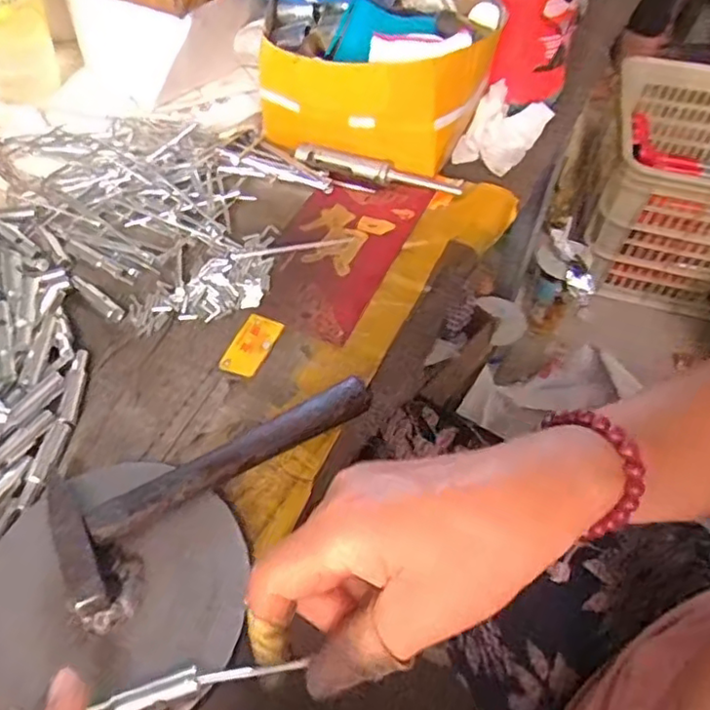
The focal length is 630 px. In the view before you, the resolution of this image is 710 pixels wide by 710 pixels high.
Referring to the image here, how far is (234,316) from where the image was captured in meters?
0.409

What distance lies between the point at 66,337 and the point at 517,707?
0.394 meters

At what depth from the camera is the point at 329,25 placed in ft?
1.599

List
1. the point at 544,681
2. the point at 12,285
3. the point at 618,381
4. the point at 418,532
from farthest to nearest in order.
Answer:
the point at 618,381 → the point at 544,681 → the point at 12,285 → the point at 418,532

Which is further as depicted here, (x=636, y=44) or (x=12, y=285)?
(x=636, y=44)

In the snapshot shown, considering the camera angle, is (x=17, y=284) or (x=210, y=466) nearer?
(x=210, y=466)

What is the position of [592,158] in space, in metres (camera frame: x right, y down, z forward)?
(0.453, -0.378, 1.221)

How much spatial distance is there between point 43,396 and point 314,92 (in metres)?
0.282

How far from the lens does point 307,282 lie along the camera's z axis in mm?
423

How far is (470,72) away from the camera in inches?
17.11

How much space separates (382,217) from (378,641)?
0.295 meters

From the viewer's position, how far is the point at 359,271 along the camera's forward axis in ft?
1.405

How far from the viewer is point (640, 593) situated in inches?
17.77

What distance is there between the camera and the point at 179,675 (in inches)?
10.58

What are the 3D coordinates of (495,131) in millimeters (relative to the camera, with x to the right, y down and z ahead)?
(112, -179, 502)

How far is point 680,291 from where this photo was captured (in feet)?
3.806

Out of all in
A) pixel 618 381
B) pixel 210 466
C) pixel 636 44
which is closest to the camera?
pixel 210 466

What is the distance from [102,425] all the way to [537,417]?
0.696 metres

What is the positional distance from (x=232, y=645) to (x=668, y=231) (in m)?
1.024

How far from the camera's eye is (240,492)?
1.108 feet

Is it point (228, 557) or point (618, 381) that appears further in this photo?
point (618, 381)

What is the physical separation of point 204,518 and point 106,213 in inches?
10.39

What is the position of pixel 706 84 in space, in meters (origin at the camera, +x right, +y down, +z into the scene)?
(0.648, -0.502, 1.185)
